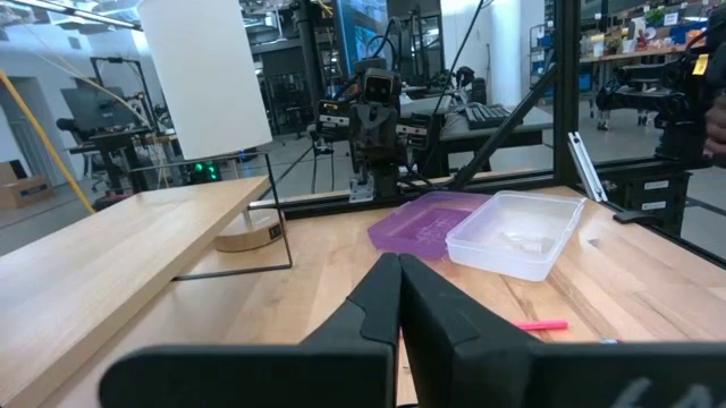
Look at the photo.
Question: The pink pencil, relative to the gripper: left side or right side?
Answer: Right.

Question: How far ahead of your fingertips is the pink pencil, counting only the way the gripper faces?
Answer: 19.6 centimeters.

